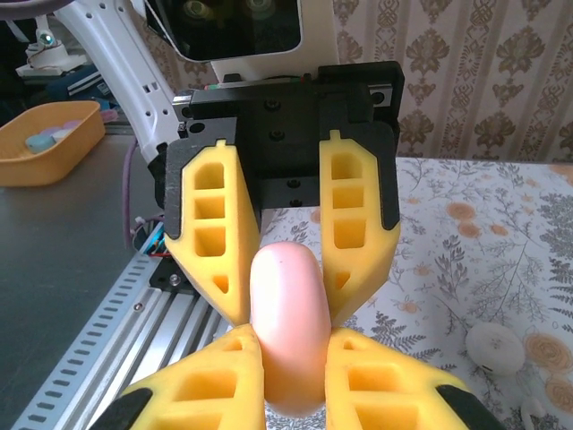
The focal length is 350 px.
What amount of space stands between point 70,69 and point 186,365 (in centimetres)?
130.6

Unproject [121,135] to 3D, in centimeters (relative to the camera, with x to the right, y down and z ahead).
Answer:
(-37.5, -17.6, 77.6)

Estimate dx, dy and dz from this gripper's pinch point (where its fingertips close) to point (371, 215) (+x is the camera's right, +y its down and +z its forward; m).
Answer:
(0.026, -0.035, 0.021)

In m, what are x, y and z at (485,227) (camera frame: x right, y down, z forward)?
(0.267, 0.018, 0.472)

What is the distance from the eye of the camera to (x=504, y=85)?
1.943 ft

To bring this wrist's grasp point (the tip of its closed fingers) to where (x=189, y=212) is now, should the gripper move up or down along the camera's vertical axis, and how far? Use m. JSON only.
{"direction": "up", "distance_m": 0.036}

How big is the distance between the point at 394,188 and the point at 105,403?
352 mm

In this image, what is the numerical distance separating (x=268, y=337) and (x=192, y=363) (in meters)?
0.018

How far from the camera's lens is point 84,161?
69.7cm

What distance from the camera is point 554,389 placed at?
309 mm

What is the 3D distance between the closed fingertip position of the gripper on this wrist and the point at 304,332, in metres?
0.015

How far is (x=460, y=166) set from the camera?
59.0 centimetres

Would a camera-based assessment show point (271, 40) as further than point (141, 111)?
No

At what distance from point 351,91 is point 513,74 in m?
0.595

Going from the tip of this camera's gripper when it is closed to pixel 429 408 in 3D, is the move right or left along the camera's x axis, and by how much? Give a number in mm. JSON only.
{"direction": "right", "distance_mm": 22}

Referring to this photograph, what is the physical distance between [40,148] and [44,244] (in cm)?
30.0

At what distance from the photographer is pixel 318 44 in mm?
138

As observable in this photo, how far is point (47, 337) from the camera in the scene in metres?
0.389

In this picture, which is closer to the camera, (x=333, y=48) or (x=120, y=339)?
(x=333, y=48)

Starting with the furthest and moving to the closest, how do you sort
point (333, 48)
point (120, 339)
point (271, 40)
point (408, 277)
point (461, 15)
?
point (461, 15)
point (408, 277)
point (120, 339)
point (333, 48)
point (271, 40)

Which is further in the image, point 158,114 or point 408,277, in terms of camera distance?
point 408,277

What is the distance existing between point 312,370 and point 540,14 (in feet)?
2.200

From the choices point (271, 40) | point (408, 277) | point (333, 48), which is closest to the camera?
point (271, 40)

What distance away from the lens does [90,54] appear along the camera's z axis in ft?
1.198

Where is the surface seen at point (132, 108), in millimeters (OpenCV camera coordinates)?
(-170, -115, 378)

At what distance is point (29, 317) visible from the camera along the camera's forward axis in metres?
0.411

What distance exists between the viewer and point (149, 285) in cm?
43.4
